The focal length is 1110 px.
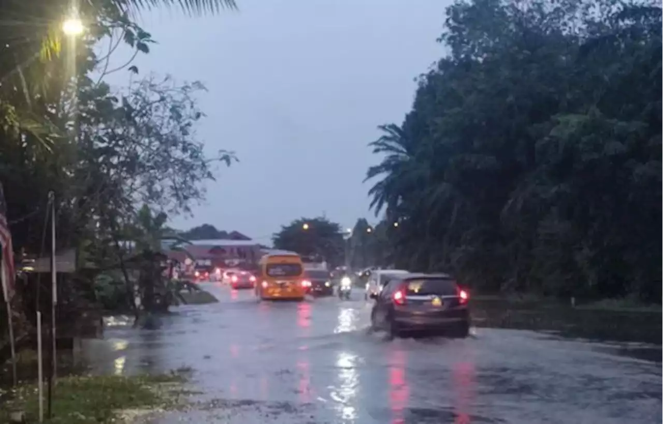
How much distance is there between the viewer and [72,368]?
780 inches

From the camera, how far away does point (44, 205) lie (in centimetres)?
2353

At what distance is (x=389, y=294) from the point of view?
26.4 meters

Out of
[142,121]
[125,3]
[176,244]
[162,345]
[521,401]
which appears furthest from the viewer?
[176,244]

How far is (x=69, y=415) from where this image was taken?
12.9m

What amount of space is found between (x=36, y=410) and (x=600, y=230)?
37.6 metres

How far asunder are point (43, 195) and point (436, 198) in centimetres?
4131

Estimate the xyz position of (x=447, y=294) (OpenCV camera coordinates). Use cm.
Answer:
(268, 191, 2577)

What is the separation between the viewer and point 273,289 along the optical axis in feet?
175

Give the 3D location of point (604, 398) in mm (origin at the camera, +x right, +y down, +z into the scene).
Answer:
(3620, 2471, 14742)

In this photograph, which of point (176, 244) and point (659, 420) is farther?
point (176, 244)

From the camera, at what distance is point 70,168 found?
1017 inches

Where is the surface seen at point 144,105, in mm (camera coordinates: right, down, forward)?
(-5711, -3255, 33938)

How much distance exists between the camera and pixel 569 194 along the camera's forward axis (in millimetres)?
46281

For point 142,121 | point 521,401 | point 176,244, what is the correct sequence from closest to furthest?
point 521,401 < point 142,121 < point 176,244

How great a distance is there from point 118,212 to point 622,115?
72.4 ft

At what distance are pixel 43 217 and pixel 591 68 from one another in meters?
31.7

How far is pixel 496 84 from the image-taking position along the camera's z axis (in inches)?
2206

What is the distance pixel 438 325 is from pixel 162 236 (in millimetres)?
21139

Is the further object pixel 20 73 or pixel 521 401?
pixel 521 401

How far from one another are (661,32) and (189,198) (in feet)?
66.8

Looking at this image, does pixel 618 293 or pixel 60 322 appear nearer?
pixel 60 322

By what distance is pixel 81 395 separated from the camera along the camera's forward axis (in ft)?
48.8
